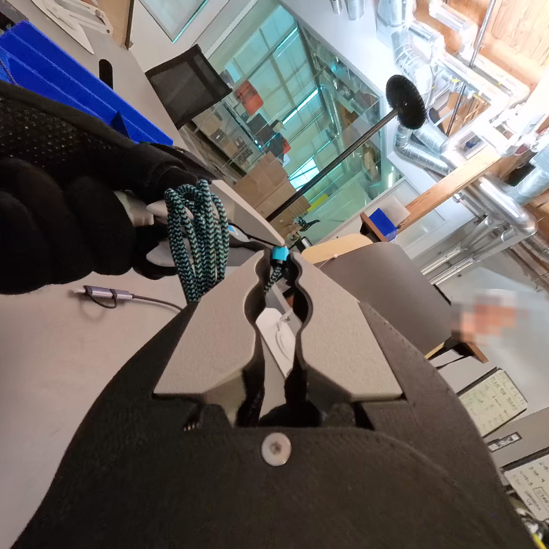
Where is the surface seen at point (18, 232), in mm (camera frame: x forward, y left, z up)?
(115, 115, 19)

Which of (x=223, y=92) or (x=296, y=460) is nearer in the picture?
(x=296, y=460)

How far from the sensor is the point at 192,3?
403.7 cm

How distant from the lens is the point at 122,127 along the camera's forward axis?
44.9 centimetres

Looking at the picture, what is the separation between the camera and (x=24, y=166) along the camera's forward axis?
121 mm

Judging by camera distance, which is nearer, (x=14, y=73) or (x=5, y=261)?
(x=5, y=261)

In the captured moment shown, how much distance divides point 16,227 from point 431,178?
185.51 inches

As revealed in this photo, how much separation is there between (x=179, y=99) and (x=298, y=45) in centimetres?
489.5

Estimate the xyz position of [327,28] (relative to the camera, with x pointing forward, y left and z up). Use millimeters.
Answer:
(3454, -741, 3381)

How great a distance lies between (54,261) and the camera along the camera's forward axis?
5.14 inches

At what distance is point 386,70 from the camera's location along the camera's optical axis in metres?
3.017

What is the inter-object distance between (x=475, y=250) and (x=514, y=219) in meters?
1.394

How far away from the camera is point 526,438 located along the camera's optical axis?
4.119 metres

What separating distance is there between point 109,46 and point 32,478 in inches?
61.83

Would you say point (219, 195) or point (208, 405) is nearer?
point (208, 405)

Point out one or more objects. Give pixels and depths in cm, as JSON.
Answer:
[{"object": "tan chair", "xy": [383, 270], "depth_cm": 62.6}, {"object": "grey table", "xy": [32, 382], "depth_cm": 19.8}, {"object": "grey lead", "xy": [108, 294], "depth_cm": 29.2}]

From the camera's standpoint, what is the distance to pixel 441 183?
2603 millimetres

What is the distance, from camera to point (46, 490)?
16.8 centimetres
